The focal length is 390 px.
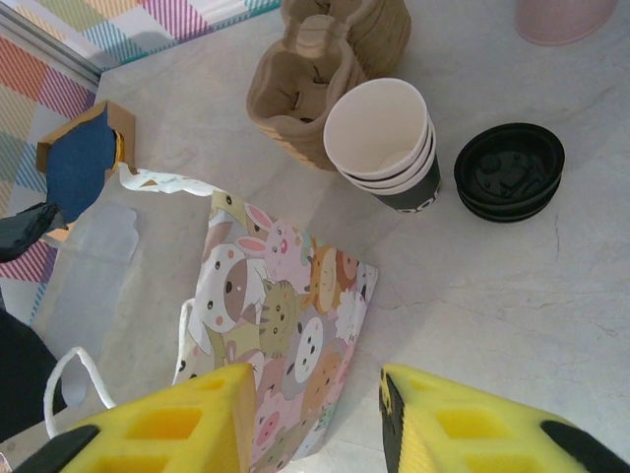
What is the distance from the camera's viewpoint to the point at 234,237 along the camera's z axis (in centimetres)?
21.2

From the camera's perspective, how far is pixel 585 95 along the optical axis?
381mm

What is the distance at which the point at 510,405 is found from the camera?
2.72 inches

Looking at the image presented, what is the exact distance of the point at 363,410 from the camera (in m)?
0.402

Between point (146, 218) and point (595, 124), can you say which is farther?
point (595, 124)

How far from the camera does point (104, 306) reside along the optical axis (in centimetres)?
28.8

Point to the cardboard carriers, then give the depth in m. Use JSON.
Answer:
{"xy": [315, 89], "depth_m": 0.412}

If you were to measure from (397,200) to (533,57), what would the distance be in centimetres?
23.0

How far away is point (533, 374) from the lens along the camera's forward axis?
0.343 metres

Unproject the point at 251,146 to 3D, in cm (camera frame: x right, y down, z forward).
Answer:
(-8.7, -13.5, 57.1)

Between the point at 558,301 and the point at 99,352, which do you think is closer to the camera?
the point at 99,352

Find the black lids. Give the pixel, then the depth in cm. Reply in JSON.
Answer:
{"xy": [509, 169], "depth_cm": 36.6}

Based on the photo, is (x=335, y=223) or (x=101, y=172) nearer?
(x=335, y=223)

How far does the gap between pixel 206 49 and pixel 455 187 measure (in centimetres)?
51.5

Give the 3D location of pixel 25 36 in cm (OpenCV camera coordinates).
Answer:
(-55.2, -38.9, 74.3)

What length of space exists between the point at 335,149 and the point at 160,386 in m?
0.265

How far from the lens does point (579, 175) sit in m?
0.366

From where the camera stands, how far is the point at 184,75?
2.264 ft

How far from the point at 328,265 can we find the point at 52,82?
31.80 inches
